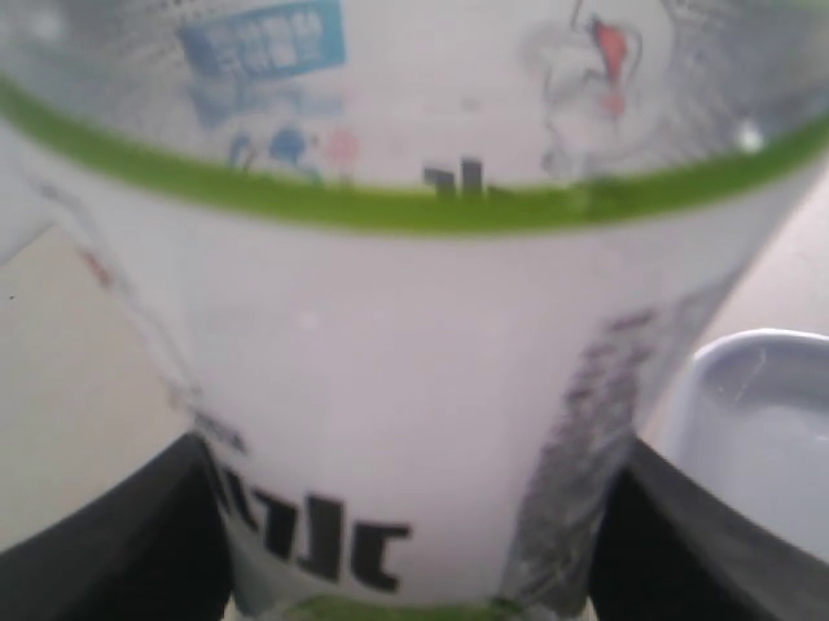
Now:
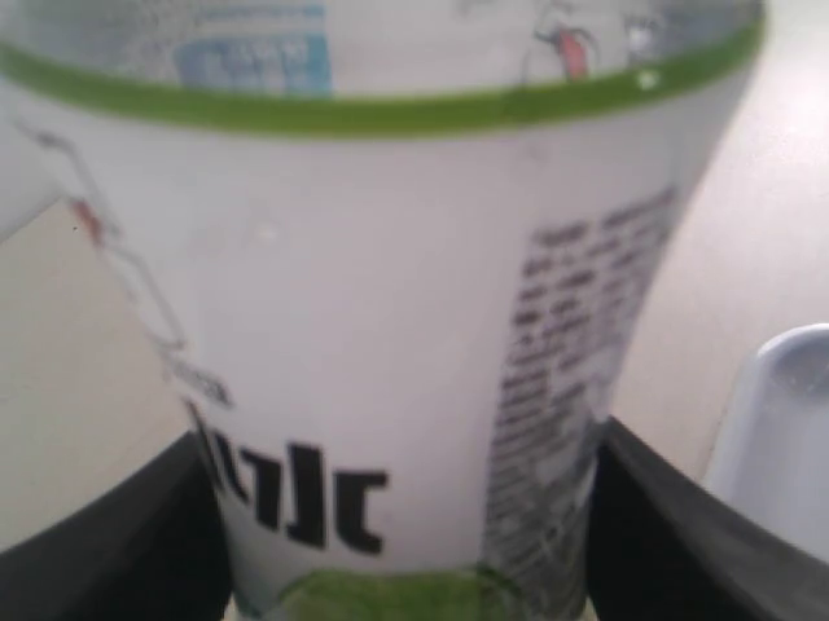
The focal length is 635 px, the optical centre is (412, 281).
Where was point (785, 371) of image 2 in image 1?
[713, 380]
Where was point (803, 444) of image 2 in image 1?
[734, 450]
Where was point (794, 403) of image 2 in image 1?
[723, 410]
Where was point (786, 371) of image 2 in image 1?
[714, 380]
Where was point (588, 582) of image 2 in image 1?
on the gripper
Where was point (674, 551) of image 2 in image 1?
on the gripper
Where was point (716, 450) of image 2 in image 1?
hidden
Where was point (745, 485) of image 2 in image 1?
hidden
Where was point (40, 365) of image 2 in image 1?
out of view
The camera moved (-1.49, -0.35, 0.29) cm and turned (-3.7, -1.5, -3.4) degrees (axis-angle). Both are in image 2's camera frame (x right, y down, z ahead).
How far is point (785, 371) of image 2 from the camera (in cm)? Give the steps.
In image 1: (713, 380)
Lens distortion: small
Corrected for the turn = (713, 380) rotated by (3.7, 1.5, 3.4) degrees = (726, 358)
Parallax in x = 726 - 785 = -59 px
Pixels from centre = 726 - 412 = 314 px
Depth = (focal length * move right - pixels from centre * move ahead) / parallax = (635 * (-1.49) - 314 * 0.29) / (-59) = (-946.15 - 91.06) / (-59) = -1037.21 / (-59) = 17.6 cm
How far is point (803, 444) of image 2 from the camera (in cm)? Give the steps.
In image 1: (734, 450)
Lens distortion: small
Corrected for the turn = (734, 450) rotated by (3.7, 1.5, 3.4) degrees = (740, 428)
Parallax in x = 740 - 803 = -63 px
Pixels from centre = 740 - 412 = 328 px
Depth = (focal length * move right - pixels from centre * move ahead) / parallax = (635 * (-1.49) - 328 * 0.29) / (-63) = (-946.15 - 95.12) / (-63) = -1041.27 / (-63) = 16.5 cm
